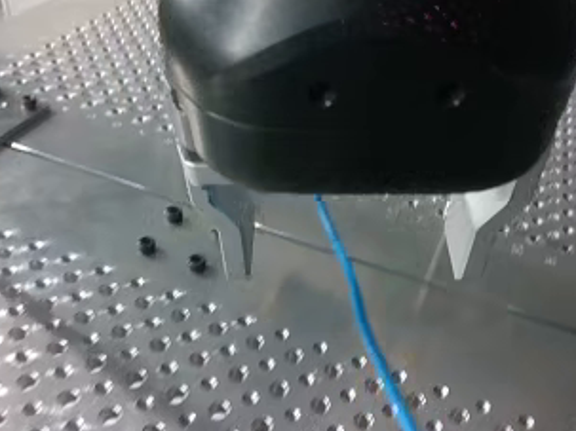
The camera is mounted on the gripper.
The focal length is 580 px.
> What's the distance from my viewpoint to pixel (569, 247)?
36.1 cm
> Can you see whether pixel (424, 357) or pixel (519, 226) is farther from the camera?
Pixel (519, 226)
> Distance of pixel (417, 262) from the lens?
33.5 cm
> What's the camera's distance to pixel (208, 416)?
24.6 cm
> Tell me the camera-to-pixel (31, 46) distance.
48.5 cm
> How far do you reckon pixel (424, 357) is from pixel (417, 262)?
6.8 cm
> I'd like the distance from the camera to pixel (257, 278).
31.2 cm
